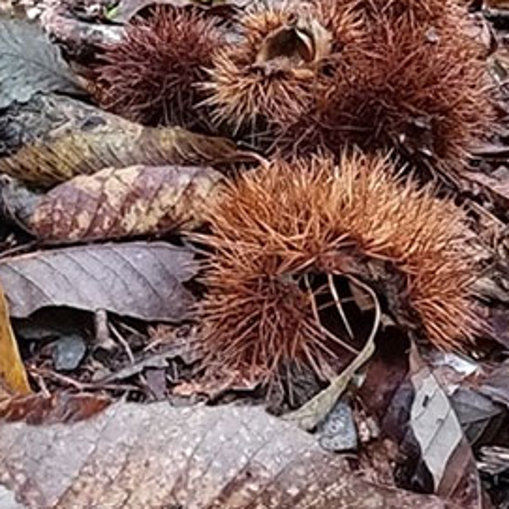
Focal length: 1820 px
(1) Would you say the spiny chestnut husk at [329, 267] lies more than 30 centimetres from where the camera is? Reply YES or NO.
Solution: YES
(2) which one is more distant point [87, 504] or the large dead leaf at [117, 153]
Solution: the large dead leaf at [117, 153]
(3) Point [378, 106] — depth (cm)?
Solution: 53.4 centimetres
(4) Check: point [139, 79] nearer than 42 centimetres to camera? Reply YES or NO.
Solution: NO
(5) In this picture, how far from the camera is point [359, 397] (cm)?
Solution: 47.7 centimetres
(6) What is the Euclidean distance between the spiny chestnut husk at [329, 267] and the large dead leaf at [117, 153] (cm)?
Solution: 11.5 centimetres
